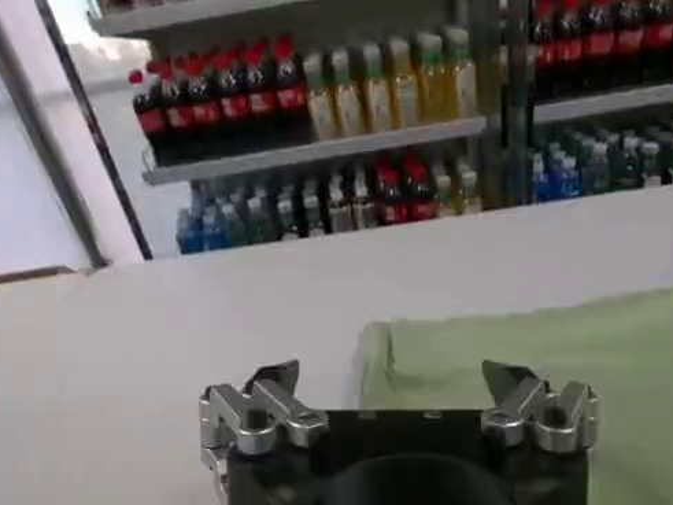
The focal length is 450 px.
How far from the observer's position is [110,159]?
1.13 metres

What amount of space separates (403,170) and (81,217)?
143.7 centimetres

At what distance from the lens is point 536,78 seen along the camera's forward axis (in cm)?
109.7

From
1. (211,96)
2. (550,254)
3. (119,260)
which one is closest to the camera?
(550,254)

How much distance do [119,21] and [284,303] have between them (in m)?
1.00

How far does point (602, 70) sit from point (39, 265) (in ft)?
7.44

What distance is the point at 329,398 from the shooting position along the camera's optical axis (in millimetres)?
291

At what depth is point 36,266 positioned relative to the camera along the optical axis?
81.76 inches

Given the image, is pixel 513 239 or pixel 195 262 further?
pixel 195 262

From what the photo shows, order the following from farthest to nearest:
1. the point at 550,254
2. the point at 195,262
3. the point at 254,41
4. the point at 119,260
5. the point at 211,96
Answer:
the point at 119,260, the point at 254,41, the point at 211,96, the point at 195,262, the point at 550,254

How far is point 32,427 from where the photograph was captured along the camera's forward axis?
1.048 ft

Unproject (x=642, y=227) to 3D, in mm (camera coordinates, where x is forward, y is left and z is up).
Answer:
(398, -282, 24)

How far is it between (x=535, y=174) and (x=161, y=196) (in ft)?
4.34

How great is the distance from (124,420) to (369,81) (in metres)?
0.99

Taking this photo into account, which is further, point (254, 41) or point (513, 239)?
point (254, 41)

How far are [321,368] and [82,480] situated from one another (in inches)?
6.10

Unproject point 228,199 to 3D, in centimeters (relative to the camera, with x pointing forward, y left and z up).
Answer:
(137.1, 31.9, 15.7)

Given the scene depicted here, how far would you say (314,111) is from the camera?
1.15 metres

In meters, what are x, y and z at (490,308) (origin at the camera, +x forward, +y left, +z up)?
(0.338, -0.118, -0.042)

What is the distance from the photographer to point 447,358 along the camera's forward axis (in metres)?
0.30

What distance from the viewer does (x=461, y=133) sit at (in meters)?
1.14

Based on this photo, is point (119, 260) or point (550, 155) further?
point (119, 260)

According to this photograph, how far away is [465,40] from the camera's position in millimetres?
1068
